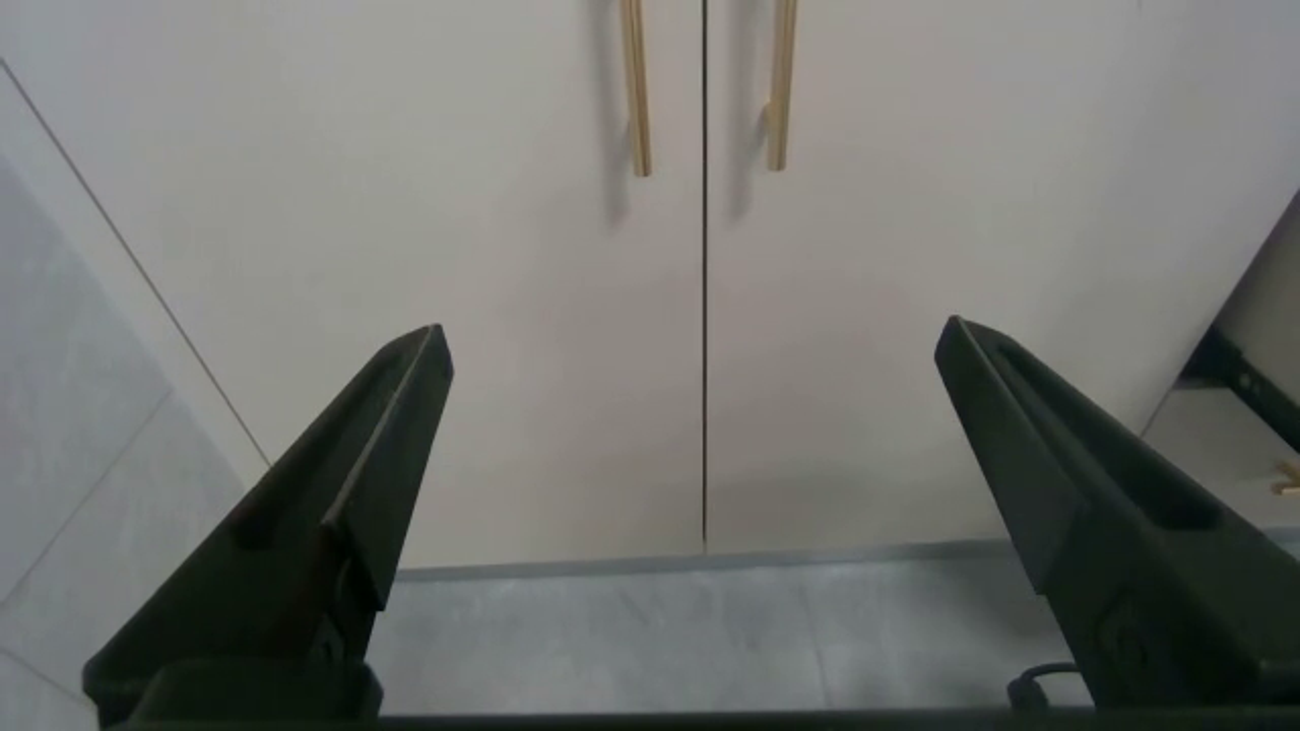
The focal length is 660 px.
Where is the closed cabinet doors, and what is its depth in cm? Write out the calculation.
Position in the image: (917, 305)
Endpoints: (709, 275), (1242, 275)
Apparent size = 1242 − 709 = 533 px
Real size ≈ 44.1 cm
Depth = focal length × real size ÷ apparent size = 660 × 44.1 ÷ 533 = 54.6 cm
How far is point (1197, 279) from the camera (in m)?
0.543
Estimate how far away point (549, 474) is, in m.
0.669
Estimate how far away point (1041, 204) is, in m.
0.490
